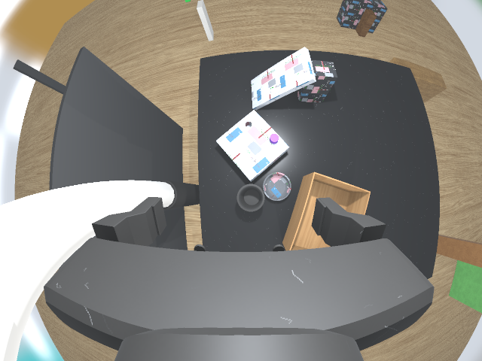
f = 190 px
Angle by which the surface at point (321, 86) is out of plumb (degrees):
0
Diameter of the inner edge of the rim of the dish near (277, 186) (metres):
0.07
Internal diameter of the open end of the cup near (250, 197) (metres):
0.06
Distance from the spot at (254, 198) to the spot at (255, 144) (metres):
0.15
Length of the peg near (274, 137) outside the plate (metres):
0.02
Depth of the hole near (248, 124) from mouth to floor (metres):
0.03
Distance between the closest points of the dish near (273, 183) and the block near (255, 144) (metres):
0.02
